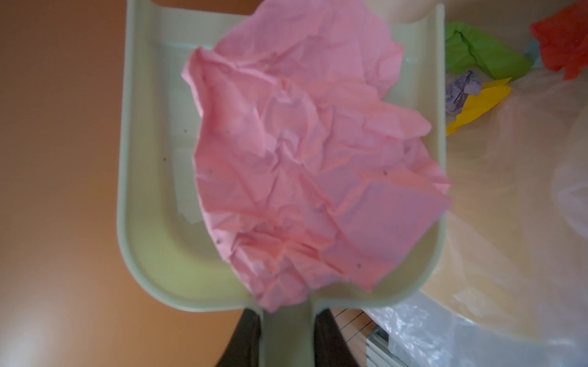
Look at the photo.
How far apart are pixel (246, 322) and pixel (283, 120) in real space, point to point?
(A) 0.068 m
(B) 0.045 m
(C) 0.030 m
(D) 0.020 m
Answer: (A) 0.068 m
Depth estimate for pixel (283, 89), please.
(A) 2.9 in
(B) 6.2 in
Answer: (A) 2.9 in
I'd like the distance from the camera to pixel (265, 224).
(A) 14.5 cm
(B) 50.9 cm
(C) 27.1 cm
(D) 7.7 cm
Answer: (D) 7.7 cm
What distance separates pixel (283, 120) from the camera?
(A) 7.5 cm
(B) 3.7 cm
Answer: (A) 7.5 cm
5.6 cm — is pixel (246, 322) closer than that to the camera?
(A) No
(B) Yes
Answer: (A) No
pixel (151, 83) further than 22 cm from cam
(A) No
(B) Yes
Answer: (A) No
